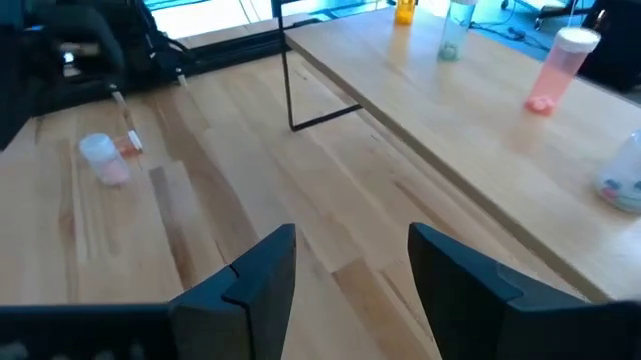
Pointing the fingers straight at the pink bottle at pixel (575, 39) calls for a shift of 6.4 inches to the right and 2.7 inches up.
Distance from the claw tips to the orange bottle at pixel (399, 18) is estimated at 14.5 inches.
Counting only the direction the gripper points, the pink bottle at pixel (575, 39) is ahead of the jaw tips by 6.0 inches.
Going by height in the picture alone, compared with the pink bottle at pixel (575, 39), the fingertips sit lower.
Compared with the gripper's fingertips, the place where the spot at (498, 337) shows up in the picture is lower.
